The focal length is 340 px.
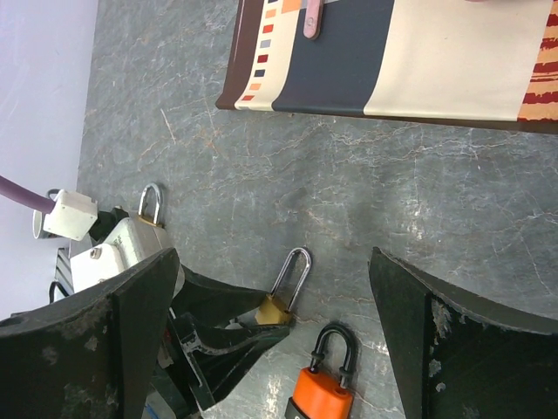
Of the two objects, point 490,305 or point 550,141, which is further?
point 550,141

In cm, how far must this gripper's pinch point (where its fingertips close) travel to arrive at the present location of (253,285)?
18.4

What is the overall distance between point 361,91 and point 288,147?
8.1 centimetres

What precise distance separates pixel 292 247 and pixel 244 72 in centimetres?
18.4

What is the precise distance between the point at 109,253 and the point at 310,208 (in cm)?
16.6

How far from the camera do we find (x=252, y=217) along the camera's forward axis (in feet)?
1.081

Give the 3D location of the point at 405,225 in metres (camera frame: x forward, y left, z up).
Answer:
(0.224, -0.085, -0.010)

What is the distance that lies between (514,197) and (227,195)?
0.251 meters

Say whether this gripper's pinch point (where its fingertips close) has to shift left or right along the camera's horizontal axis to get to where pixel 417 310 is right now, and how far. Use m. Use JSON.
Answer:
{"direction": "right", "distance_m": 0.043}

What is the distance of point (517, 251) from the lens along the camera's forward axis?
181 mm

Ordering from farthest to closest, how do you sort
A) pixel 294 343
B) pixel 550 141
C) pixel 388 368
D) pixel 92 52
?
pixel 92 52 → pixel 294 343 → pixel 388 368 → pixel 550 141

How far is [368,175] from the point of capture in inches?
9.66

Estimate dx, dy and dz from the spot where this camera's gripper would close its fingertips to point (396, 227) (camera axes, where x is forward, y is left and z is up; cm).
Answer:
(8.0, -8.2, 0.9)

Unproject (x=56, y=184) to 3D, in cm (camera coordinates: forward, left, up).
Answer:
(76.8, 50.3, 5.8)

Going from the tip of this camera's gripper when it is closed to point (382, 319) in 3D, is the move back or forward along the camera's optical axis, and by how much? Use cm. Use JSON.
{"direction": "back", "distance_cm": 1.8}

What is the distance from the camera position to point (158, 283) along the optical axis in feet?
0.413

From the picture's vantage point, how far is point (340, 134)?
26.3cm

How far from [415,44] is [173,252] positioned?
20.1 cm

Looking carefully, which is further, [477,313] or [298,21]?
[298,21]

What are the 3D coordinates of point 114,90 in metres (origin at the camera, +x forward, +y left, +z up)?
(0.596, 0.287, 0.211)

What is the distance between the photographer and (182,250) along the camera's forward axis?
415 mm

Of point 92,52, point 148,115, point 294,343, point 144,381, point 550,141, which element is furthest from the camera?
point 92,52

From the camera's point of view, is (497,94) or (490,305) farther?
(497,94)

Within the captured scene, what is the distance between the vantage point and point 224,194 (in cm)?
36.2

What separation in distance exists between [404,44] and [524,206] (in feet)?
0.419

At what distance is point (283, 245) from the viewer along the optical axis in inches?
11.79

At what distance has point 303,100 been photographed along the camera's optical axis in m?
0.281
